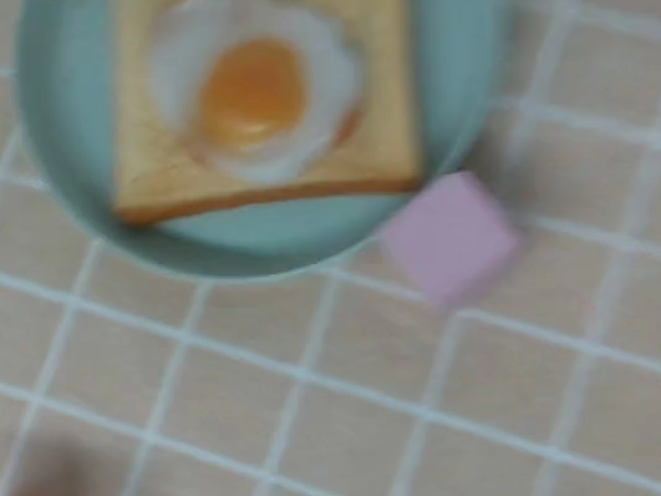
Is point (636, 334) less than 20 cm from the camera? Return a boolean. False
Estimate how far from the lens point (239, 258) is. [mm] 425 mm.
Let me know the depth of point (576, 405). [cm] 39.9 cm.
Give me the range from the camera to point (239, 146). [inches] 16.3 in.
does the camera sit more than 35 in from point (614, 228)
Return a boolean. False
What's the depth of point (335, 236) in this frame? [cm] 42.2 cm.
